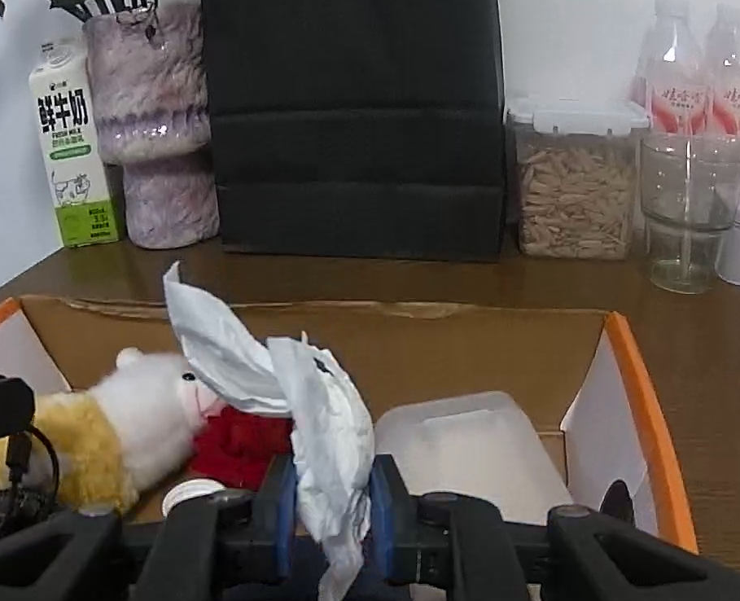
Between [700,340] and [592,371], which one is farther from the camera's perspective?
[700,340]

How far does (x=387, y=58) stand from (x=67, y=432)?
36.5cm

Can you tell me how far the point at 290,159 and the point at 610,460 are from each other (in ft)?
1.263

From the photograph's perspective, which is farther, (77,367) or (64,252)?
(64,252)

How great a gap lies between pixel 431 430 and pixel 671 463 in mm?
99

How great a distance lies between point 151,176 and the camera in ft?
1.814

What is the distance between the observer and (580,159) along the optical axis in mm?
452

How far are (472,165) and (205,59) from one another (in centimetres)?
25.0

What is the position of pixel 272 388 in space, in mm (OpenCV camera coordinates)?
(-23, 21, 140)

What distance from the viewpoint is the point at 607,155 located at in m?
0.447

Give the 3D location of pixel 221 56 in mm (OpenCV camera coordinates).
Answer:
(-126, -214, 488)

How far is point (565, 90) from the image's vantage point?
53.1 centimetres

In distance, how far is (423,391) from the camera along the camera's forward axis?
0.949 feet

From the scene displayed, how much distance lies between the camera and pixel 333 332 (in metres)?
0.286

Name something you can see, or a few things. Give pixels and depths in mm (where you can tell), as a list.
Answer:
- thin black cable (23, 459)
- glass (686, 219)
- red fabric flower (243, 443): 253 mm
- clear plastic container (462, 443)
- plush toy (120, 431): 241 mm
- open orange-edged cardboard box (645, 390): 199 mm

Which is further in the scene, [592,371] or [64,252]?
[64,252]

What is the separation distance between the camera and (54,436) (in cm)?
22.0

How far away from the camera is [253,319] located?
0.292 meters
